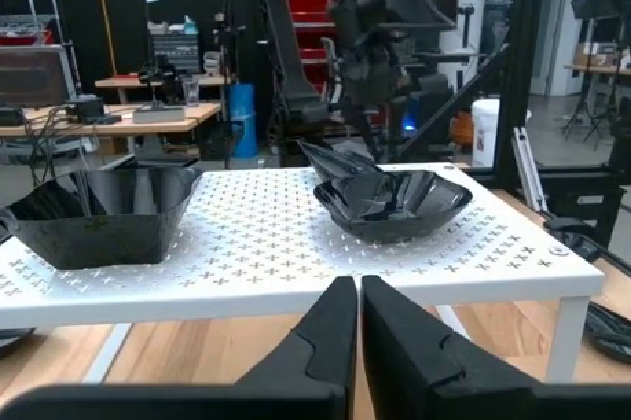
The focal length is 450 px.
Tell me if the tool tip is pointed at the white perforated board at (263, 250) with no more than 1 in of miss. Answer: nope
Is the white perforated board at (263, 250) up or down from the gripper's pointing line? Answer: To aim directly at the white perforated board at (263, 250), the end effector must shift, in its own frame, down.
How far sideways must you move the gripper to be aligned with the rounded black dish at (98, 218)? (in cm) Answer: 10.9 cm left or so.
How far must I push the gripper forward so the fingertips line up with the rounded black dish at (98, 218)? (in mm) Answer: The rounded black dish at (98, 218) is 90 mm ahead.
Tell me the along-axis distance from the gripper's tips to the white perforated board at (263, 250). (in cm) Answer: About 12.8 cm along the axis.
